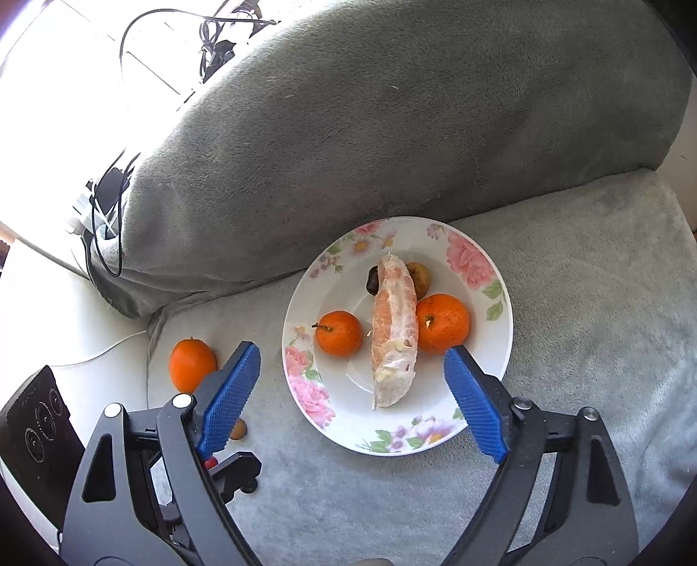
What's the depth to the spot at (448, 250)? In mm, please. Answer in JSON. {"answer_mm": 185}
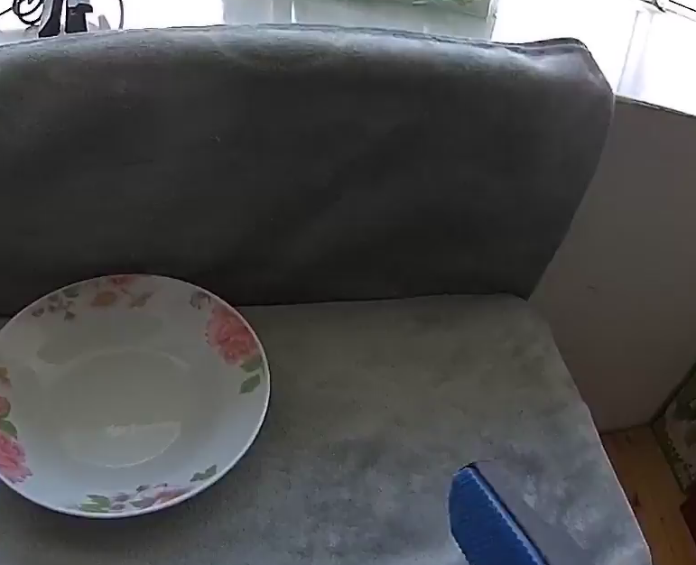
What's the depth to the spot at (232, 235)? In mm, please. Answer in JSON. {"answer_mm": 354}
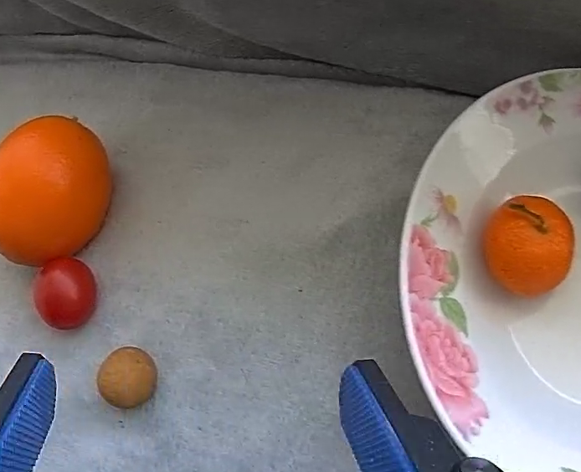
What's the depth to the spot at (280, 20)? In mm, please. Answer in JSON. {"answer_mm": 230}
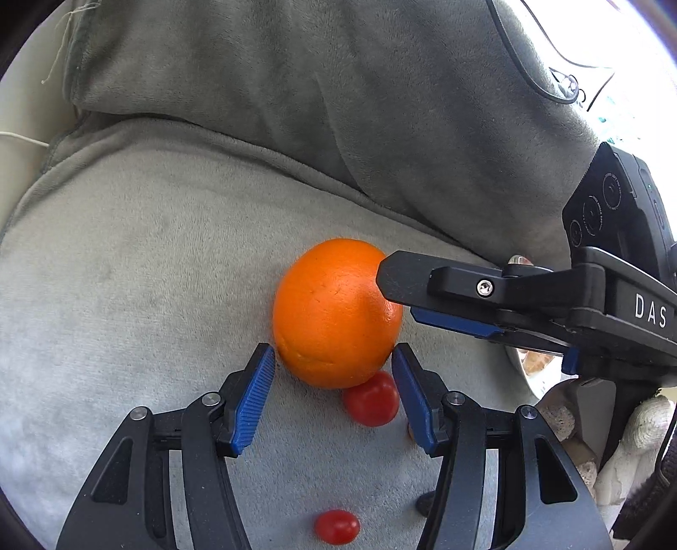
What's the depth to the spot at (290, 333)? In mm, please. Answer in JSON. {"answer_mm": 112}
